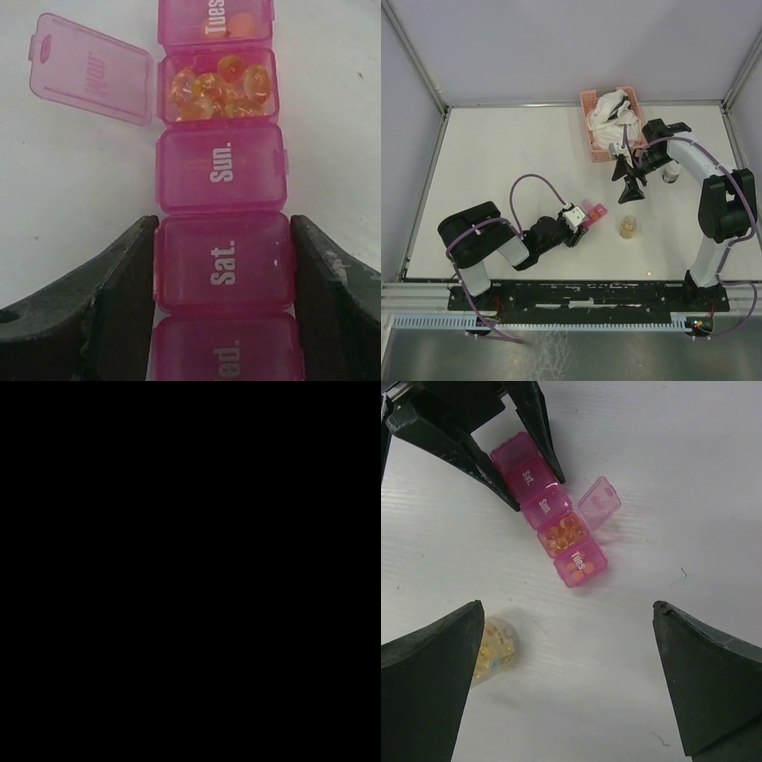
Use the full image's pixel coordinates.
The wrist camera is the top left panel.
remaining end effector advance to the pills at pixel [218, 87] (inches)? 1.4 inches
Camera-to-containers at pixel [222, 168] range (inches)? 5.5 inches
